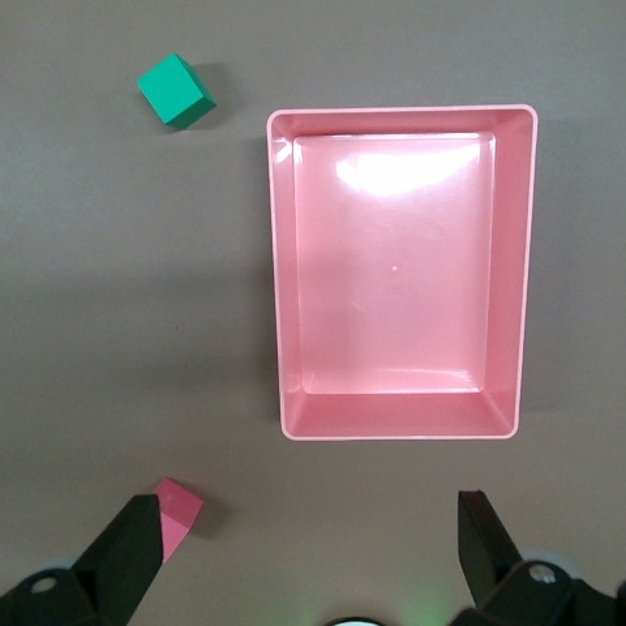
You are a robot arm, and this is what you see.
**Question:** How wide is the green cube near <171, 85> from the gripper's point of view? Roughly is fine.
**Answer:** 5 centimetres

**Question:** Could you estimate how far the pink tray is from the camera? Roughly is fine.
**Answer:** 56 centimetres

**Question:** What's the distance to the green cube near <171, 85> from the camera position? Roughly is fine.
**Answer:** 49 centimetres

